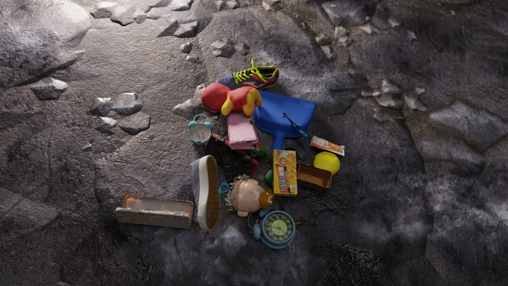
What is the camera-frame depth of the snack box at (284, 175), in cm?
117.5
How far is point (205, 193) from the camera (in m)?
1.101
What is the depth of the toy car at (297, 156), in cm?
126.1
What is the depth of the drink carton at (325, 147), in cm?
129.5
